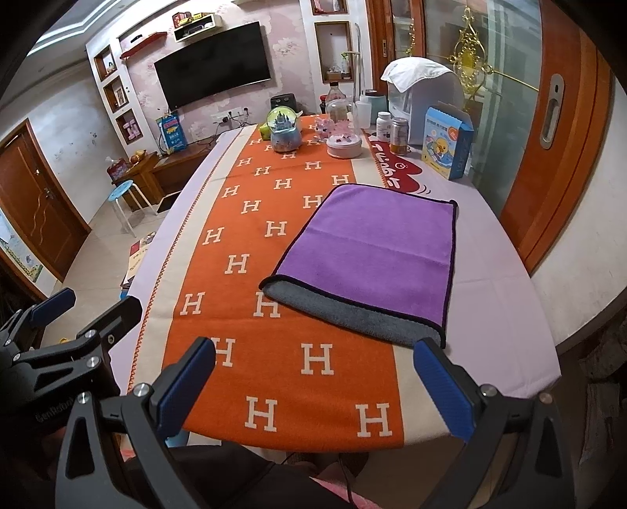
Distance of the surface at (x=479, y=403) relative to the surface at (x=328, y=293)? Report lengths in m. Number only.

0.308

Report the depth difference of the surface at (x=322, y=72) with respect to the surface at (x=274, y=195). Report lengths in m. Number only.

1.041

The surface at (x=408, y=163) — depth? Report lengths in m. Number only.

0.611

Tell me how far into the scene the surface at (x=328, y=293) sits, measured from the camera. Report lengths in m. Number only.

0.366

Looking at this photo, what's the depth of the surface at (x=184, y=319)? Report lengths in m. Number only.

0.386

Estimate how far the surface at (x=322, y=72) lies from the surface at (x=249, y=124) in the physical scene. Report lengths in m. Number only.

0.916

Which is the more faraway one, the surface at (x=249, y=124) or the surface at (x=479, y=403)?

surface at (x=249, y=124)

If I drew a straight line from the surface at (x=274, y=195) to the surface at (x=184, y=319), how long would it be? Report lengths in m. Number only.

0.361

